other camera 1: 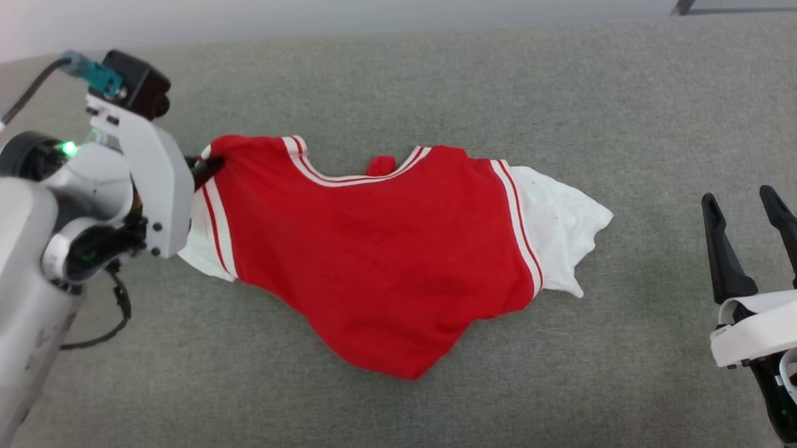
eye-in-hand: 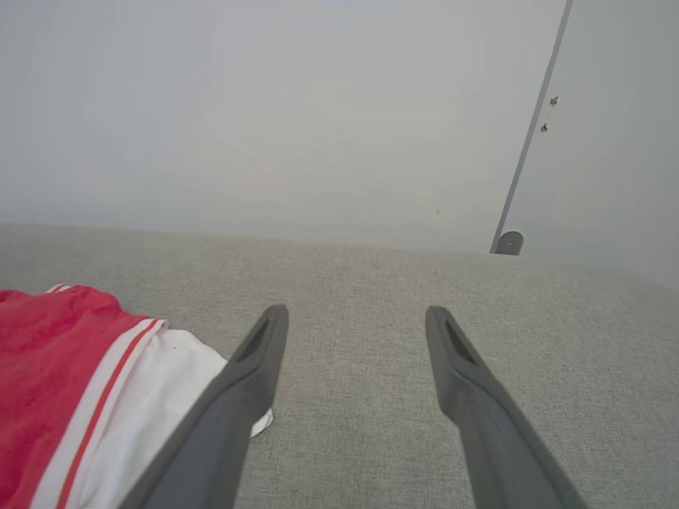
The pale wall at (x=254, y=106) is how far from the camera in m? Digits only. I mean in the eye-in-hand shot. 0.483
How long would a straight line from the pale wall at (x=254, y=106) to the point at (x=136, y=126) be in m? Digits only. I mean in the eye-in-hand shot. 0.181
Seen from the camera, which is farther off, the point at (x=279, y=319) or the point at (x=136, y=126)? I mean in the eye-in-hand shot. point at (x=136, y=126)
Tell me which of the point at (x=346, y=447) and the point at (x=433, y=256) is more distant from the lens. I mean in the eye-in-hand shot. point at (x=433, y=256)
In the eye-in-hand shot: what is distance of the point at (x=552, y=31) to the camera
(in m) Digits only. 0.398
